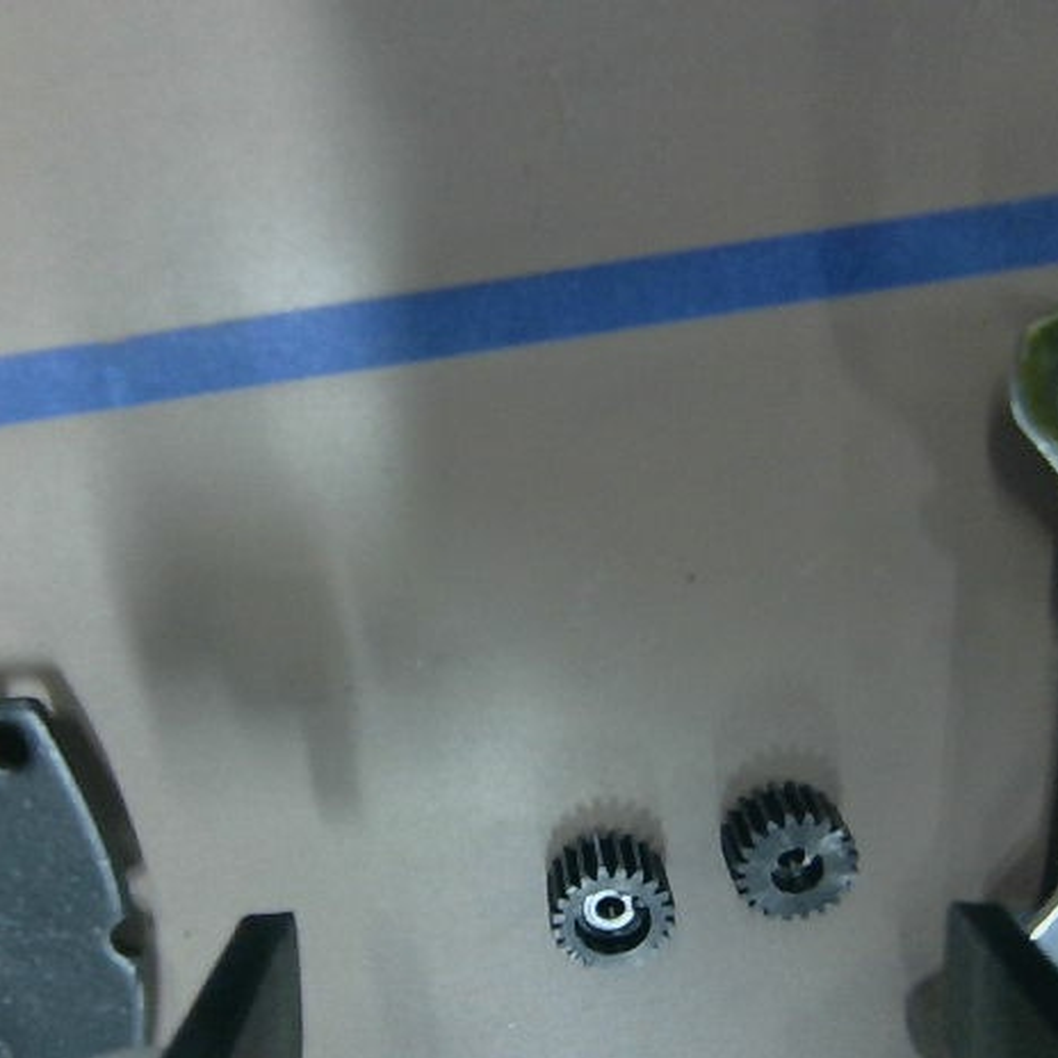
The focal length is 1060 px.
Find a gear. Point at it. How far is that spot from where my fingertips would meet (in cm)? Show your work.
Where the fingertips would meet: at (614, 930), depth ~ 16.0 cm
Gear: at (787, 842), depth ~ 17.8 cm
Forward = object depth - fingertip depth = 17.8 - 16.0 = 1.8 cm
Right of the fingertips ~ 3.0 cm
Down from the fingertips ~ -0.8 cm
Distance = sqrt(forward**2 + right**2 + down**2) = sqrt(1.8**2 + 3.0**2 + (-0.8)**2) = 3.6 cm
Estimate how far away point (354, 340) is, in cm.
15.8
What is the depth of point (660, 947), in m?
0.20
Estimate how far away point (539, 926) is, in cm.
19.5
